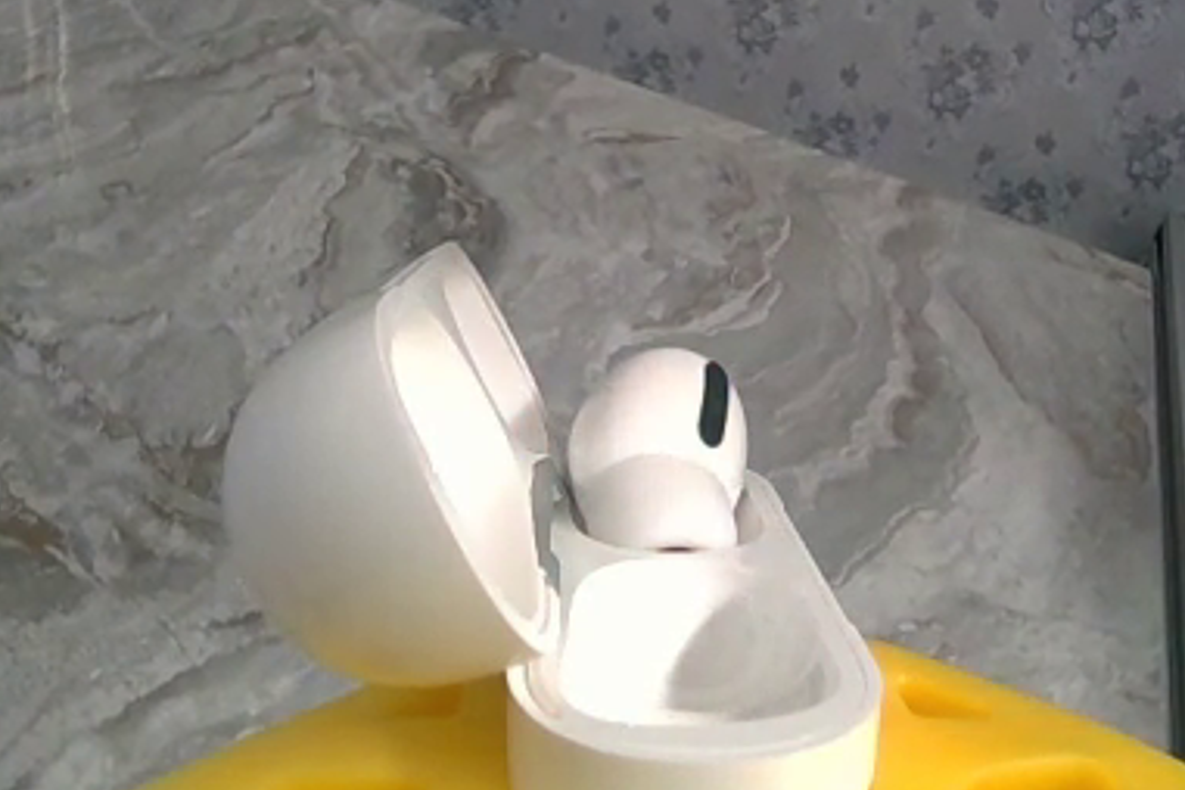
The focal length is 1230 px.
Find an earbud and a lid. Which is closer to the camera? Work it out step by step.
Earbud: at (660, 440), depth ≈ 9.0 cm
Lid: at (390, 440), depth ≈ 6.0 cm
Compare the depths: 6.0 < 9.0
Closer to the camera: lid
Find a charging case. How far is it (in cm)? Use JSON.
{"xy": [695, 688], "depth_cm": 7.0}
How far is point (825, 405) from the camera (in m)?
0.49
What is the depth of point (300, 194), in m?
0.52
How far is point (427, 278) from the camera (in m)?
0.08
